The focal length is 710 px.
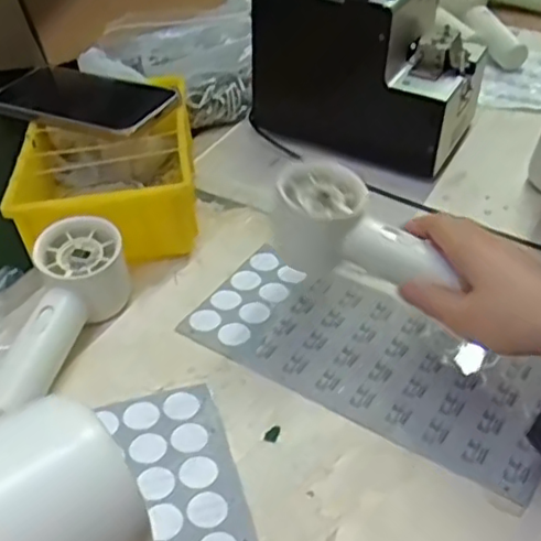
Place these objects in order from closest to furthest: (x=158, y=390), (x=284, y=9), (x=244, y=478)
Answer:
1. (x=244, y=478)
2. (x=158, y=390)
3. (x=284, y=9)

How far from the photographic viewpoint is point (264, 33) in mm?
607

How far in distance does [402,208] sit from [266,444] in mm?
265

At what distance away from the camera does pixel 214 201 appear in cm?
59.8

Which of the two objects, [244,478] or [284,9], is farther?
[284,9]

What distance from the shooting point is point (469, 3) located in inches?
31.76

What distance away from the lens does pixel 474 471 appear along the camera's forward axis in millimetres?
403

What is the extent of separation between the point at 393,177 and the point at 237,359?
0.816 ft

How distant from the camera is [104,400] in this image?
445 mm

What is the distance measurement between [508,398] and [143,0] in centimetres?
54.6

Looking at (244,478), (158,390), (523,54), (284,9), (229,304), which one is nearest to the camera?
(244,478)

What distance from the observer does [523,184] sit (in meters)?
0.608

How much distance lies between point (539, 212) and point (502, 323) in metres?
0.248

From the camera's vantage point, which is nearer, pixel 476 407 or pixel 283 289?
pixel 476 407

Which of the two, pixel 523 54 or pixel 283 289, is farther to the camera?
pixel 523 54

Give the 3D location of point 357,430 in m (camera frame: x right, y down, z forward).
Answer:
(0.052, 0.096, 0.422)

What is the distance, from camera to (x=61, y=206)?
19.74 inches

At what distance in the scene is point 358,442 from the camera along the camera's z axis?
16.39 inches

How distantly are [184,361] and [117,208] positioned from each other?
4.97 inches

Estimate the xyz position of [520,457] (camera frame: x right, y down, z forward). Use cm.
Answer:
(14.3, 10.7, 40.2)

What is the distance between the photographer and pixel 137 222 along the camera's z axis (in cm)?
51.8

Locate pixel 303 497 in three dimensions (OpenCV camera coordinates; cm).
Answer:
(1.8, 12.6, 39.0)

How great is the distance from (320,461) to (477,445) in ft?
0.311
